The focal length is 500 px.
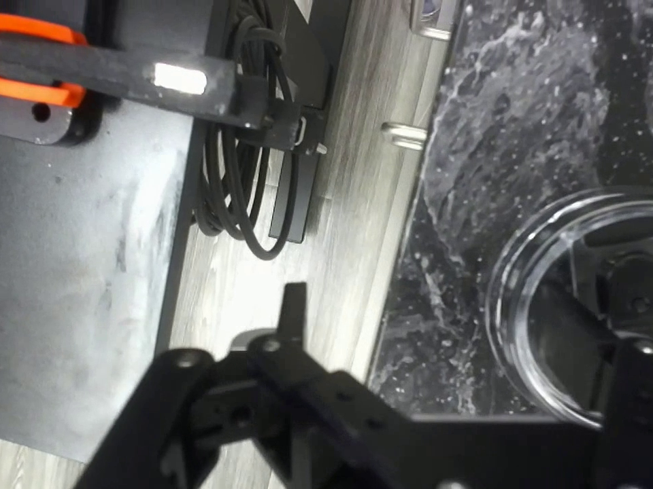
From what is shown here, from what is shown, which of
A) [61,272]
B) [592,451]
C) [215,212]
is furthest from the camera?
[215,212]

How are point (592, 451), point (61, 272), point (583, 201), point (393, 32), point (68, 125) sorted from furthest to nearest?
point (393, 32)
point (61, 272)
point (68, 125)
point (583, 201)
point (592, 451)

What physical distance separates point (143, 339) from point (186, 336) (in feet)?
3.549

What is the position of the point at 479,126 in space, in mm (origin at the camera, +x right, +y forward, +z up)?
(55, 179, 42)

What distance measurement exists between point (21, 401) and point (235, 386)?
0.587 ft

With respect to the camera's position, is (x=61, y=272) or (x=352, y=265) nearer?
(x=61, y=272)

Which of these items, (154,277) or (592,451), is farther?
(154,277)

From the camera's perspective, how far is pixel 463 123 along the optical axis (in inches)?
7.06

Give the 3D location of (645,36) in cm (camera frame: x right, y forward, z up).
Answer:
(10.7, 16.6, 7.0)

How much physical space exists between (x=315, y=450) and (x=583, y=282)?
0.366 feet

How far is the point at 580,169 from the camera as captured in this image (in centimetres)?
17.5

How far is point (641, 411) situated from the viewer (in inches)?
3.49

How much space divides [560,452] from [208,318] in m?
1.201

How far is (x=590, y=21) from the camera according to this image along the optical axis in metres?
0.167

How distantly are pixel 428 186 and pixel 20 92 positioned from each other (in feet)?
0.520

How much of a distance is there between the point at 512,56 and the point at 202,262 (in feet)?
3.640

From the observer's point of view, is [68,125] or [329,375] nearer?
[329,375]

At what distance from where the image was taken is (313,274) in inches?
46.02

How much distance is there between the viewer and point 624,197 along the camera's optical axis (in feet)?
0.537

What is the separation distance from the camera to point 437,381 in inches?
7.65

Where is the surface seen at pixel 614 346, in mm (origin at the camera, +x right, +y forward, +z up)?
(73, 125, -26)

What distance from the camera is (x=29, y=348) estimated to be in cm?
23.1

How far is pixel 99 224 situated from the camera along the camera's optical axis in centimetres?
21.8
